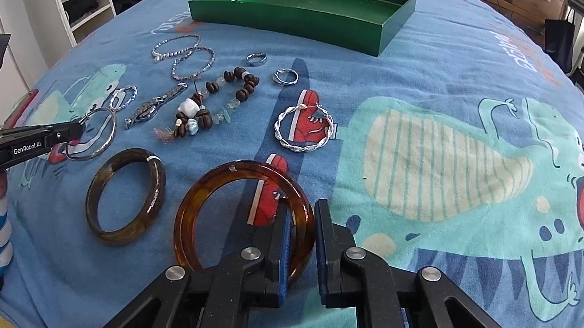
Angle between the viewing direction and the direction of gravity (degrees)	35
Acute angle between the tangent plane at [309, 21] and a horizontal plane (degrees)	85
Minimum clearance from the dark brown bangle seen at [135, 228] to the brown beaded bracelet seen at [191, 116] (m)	0.02
